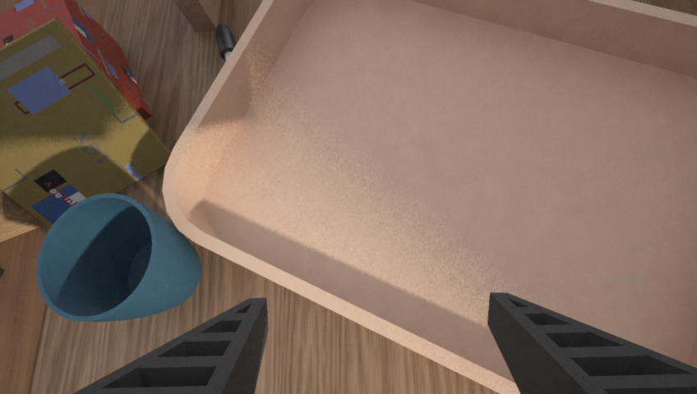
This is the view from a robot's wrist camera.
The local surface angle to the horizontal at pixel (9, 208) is 90 degrees.
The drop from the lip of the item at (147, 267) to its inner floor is 5.2 centimeters.
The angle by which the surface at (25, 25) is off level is 0 degrees.
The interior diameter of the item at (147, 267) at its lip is 5.2 centimeters.
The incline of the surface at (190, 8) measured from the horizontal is 90 degrees.
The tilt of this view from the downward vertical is 20 degrees.
